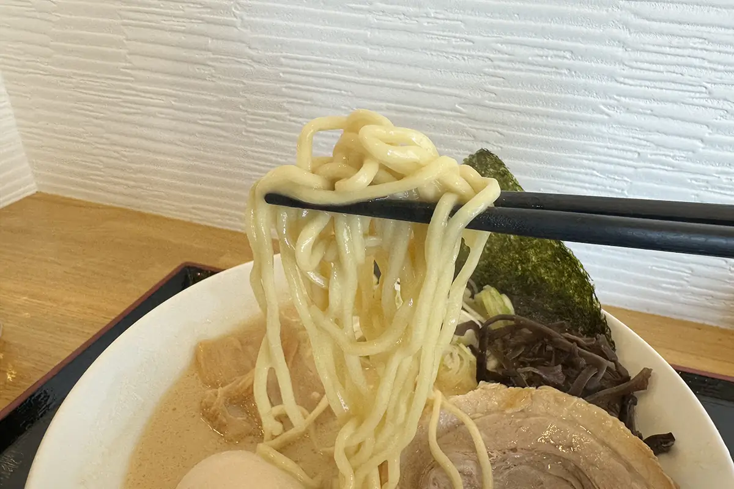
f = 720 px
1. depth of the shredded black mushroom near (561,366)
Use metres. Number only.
0.223
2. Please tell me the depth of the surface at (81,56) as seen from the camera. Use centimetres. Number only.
29.9
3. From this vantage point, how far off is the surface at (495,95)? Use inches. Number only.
10.1
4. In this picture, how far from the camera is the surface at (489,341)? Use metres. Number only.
0.234
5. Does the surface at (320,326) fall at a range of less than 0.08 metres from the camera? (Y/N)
N
